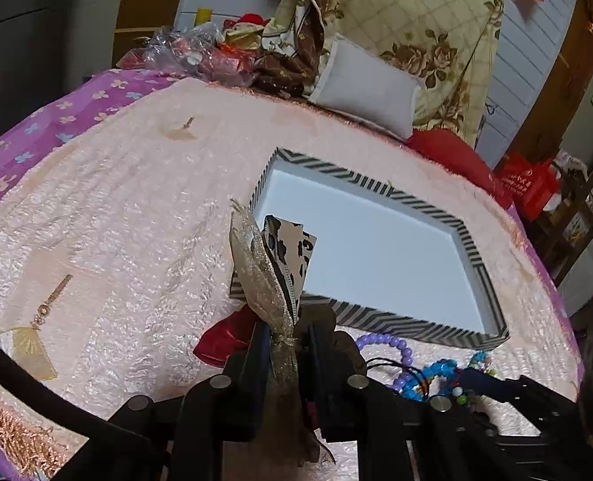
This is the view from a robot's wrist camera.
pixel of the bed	114,211
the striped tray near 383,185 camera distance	37.9 centimeters
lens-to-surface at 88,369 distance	13.4 centimeters
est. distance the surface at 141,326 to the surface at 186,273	6.4 centimeters
